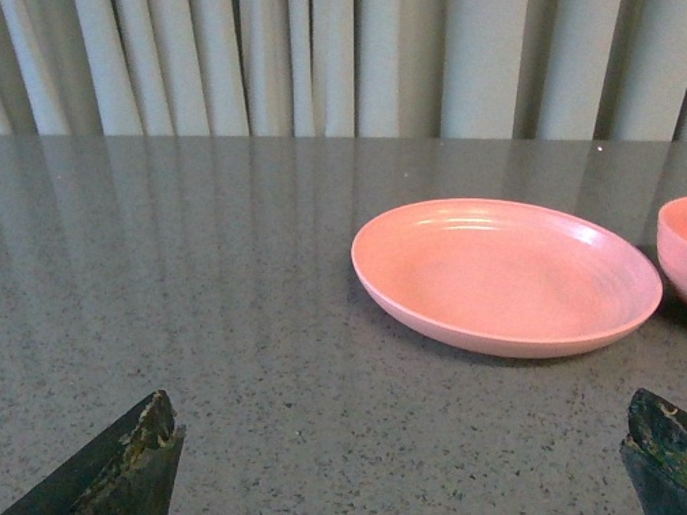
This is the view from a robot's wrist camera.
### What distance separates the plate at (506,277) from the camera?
379 millimeters

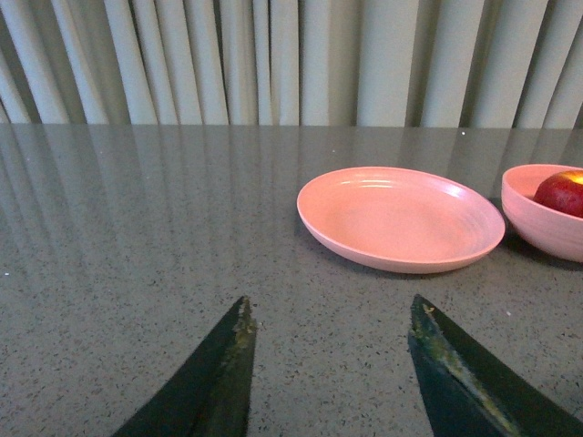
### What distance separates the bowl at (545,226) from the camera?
297 millimeters

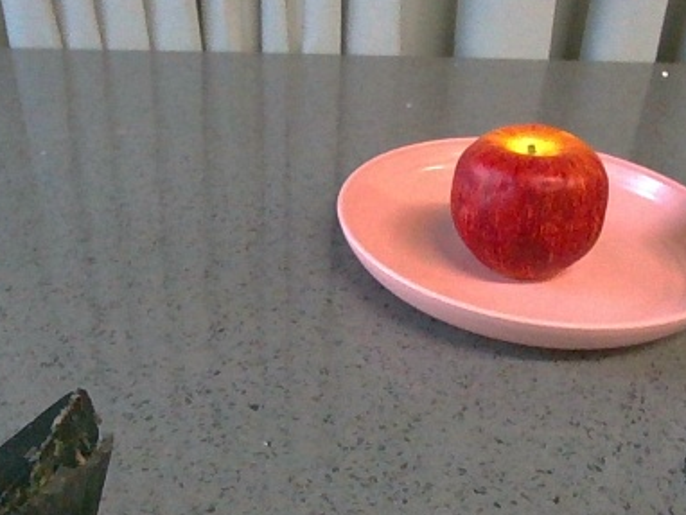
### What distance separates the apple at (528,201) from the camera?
310 millimeters

